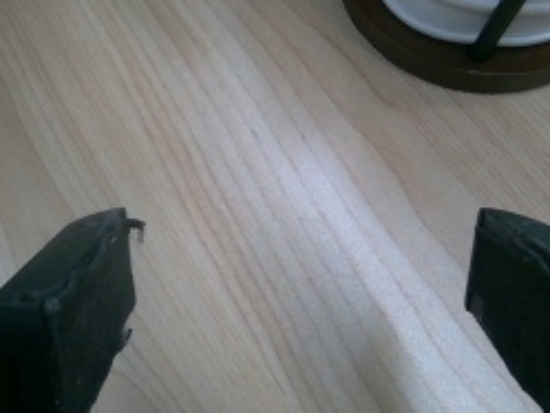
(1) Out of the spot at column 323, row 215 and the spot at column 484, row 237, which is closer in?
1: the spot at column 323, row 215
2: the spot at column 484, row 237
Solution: 2: the spot at column 484, row 237
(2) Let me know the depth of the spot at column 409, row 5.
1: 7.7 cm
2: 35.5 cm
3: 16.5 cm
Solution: 3: 16.5 cm
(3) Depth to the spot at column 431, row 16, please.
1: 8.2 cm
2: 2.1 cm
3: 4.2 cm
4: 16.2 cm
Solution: 4: 16.2 cm
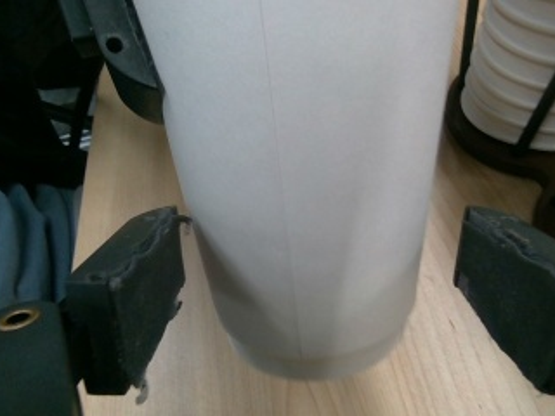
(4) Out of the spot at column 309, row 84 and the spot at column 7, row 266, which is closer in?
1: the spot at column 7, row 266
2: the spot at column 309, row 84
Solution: 2: the spot at column 309, row 84
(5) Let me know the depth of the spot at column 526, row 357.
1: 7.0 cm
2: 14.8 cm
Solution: 1: 7.0 cm
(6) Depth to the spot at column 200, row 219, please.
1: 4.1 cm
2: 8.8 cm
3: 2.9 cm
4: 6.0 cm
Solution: 2: 8.8 cm
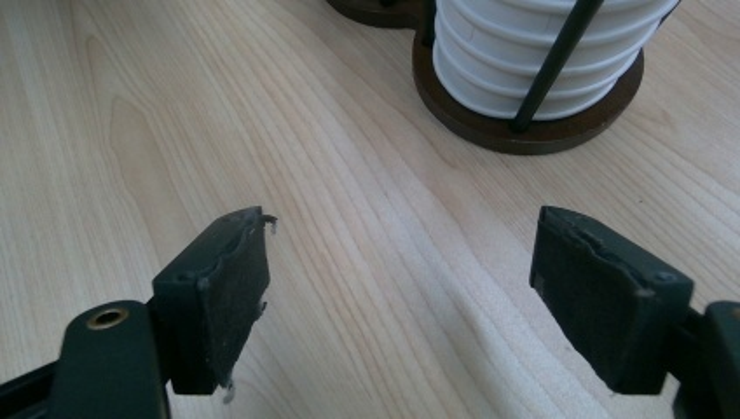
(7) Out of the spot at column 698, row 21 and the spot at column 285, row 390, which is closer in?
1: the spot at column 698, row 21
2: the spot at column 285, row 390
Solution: 2: the spot at column 285, row 390
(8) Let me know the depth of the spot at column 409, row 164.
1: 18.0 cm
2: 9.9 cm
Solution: 1: 18.0 cm
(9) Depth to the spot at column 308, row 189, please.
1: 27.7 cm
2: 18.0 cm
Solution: 2: 18.0 cm
